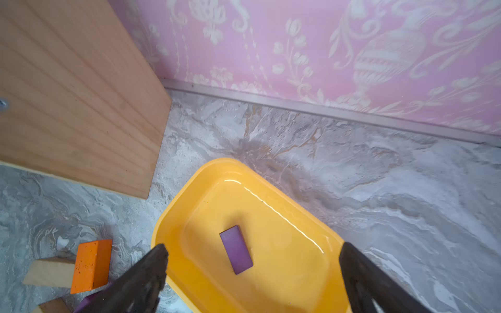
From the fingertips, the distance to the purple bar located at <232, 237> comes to 0.18 meters.
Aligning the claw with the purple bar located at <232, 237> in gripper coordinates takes 0.03 meters to the left and 0.13 meters down.
